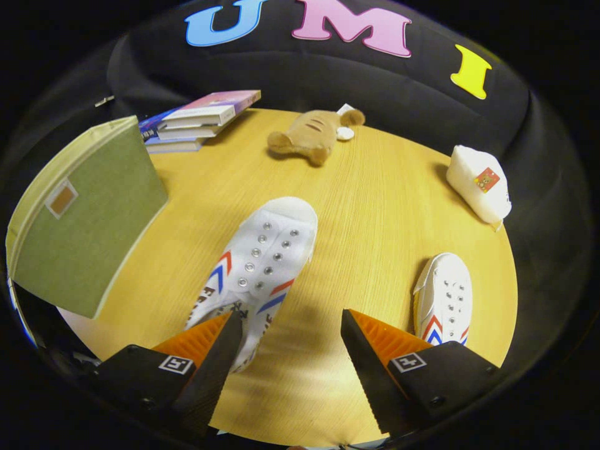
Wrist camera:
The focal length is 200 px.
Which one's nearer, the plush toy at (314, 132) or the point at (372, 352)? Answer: point at (372, 352)
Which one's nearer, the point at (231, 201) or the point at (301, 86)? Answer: point at (231, 201)
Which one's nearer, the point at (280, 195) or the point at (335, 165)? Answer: point at (280, 195)
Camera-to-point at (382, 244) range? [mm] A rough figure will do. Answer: 258
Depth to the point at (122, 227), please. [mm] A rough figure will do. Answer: 201
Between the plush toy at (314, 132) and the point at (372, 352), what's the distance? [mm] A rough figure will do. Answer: 380
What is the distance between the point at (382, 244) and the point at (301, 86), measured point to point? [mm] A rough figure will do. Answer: 615
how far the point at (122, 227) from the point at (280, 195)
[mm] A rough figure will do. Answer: 242
